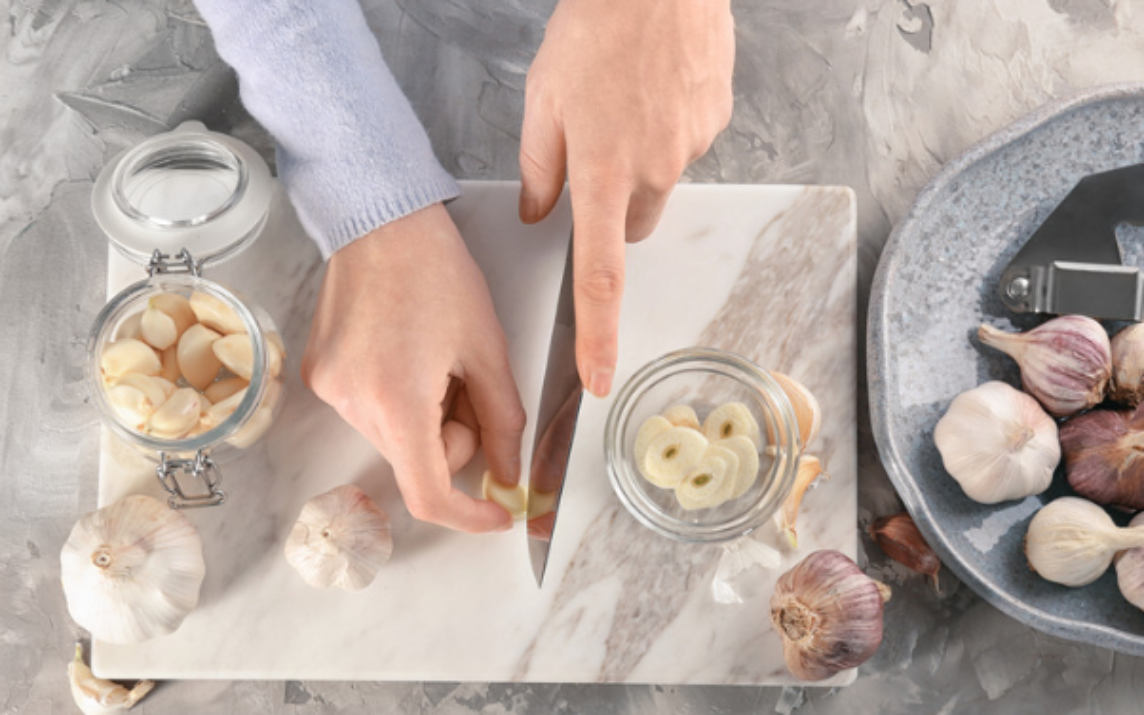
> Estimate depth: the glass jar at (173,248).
Around 20.8 inches
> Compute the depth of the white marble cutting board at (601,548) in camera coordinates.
Around 21.6 inches
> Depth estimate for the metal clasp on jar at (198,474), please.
Around 21.1 inches
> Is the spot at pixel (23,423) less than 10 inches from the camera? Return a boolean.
False
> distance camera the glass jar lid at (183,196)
Around 21.4 inches
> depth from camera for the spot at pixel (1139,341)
Around 21.0 inches
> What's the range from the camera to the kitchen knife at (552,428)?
Around 20.0 inches
